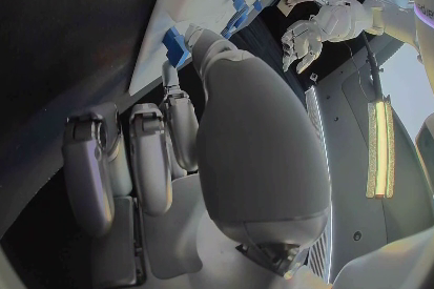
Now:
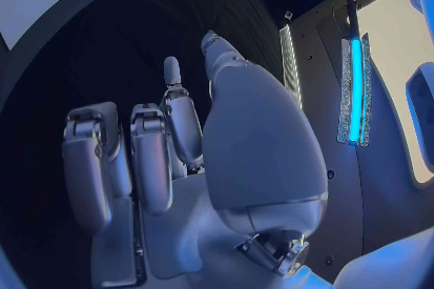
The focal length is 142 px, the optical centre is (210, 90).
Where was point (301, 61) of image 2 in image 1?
[327, 123]
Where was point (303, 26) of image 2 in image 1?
[328, 88]
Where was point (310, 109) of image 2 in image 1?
[338, 168]
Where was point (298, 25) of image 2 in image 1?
[324, 87]
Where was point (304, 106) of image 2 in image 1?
[331, 168]
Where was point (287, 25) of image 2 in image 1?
[312, 87]
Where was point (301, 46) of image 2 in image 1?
[327, 108]
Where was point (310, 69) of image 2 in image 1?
[336, 131]
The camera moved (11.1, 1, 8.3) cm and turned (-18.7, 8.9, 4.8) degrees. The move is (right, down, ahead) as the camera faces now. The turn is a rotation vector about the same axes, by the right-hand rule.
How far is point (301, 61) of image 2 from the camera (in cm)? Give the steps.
Same point in image 1: (327, 123)
Lens distortion: too large to triangulate
Depth: about 188.9 cm
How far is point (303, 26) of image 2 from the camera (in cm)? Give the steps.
Same point in image 1: (328, 88)
Lens distortion: too large to triangulate
Depth: about 221.7 cm
